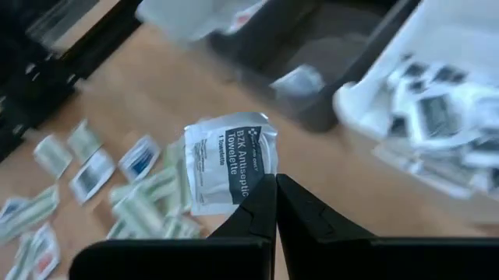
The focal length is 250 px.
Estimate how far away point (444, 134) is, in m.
0.19
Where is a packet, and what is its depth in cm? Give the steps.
Position in the image: (231, 151)
Endpoints: (185, 165), (277, 160)
Span in pixels = √((277 - 185)² + (165 - 160)²) = 92 px
Physical span ≈ 4.8 cm
Depth = focal length · physical span / span in pixels = 250 · 4.8 / 92 = 13.0 cm
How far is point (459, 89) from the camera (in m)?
0.20
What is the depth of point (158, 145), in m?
0.31
